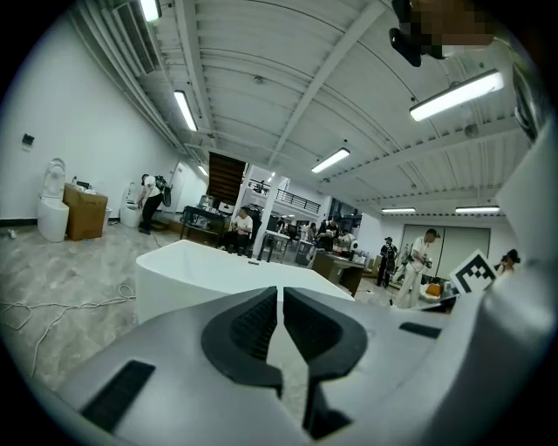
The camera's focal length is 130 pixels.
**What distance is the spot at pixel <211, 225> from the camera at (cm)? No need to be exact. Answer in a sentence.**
The camera is separated from the spot at pixel <211, 225> by 349 cm.

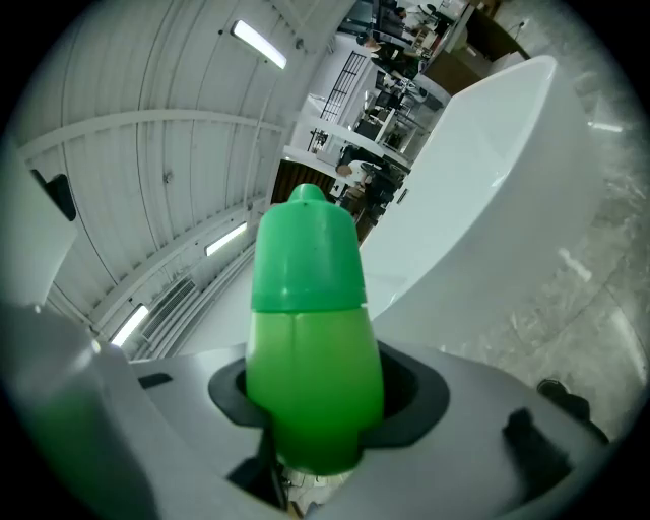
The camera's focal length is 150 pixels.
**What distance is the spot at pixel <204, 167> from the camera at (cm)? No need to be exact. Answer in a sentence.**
The camera is separated from the spot at pixel <204, 167> by 172 cm.

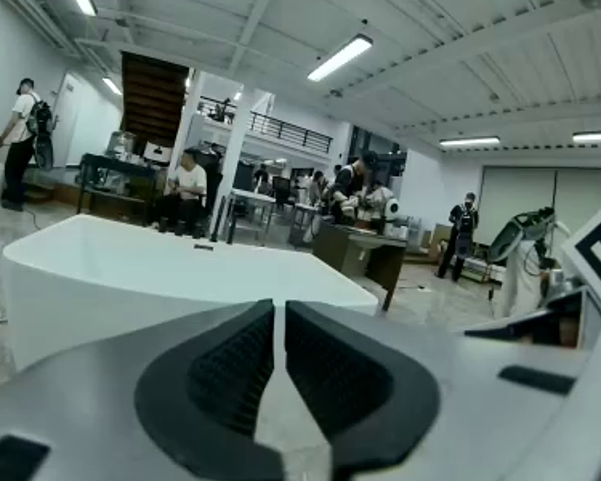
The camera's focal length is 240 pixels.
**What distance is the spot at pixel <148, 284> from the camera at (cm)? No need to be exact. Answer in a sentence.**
The camera is separated from the spot at pixel <148, 284> by 72 cm.

